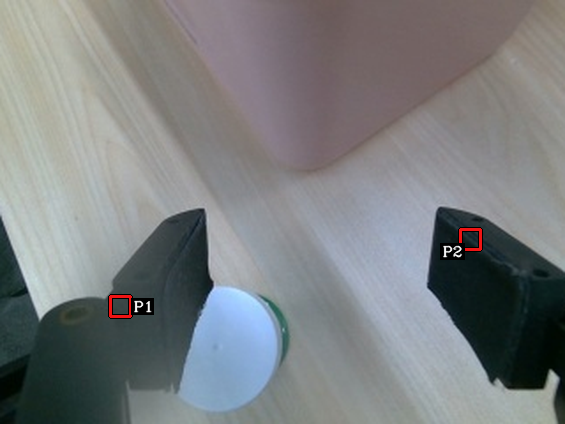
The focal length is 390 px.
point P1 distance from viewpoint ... 2.6 in.
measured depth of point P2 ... 3.3 in.
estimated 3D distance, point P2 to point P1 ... 2.8 in.
